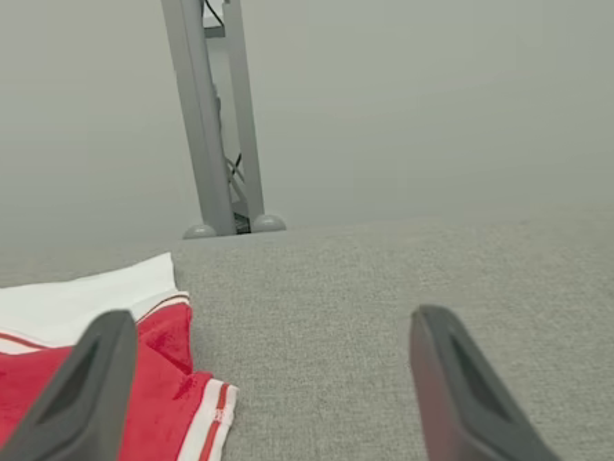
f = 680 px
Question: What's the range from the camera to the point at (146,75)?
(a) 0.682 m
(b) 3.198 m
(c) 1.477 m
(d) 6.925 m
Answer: a

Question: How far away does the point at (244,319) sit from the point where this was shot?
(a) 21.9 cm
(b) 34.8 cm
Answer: b

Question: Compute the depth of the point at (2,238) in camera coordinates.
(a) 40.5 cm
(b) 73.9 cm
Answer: b

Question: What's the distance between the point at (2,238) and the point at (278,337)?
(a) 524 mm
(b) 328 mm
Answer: a

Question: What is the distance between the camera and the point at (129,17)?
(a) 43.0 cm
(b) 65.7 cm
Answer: b

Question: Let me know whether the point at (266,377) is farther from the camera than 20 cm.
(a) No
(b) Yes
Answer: b

